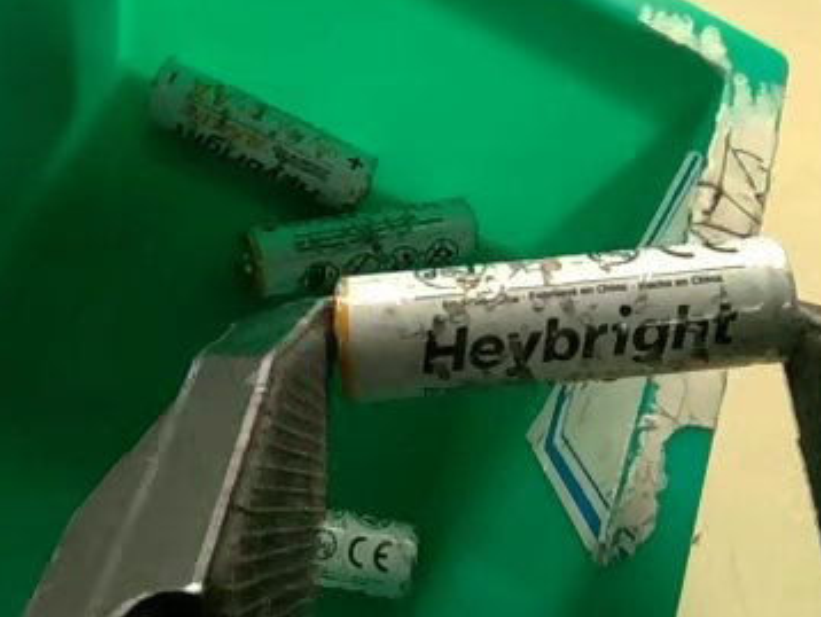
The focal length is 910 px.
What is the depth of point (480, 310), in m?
0.098
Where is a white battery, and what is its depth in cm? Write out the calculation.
Location: (565, 322)
Opposite edges: (338, 342), (795, 296)
Size in pixels = sqrt((795 - 338)^2 + (342 - 296)^2) = 459 px
Actual size ≈ 4.9 cm
Depth = focal length * actual size / size in pixels = 910 * 4.9 / 459 = 9.7 cm
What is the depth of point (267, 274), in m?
0.174
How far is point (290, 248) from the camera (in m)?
0.175
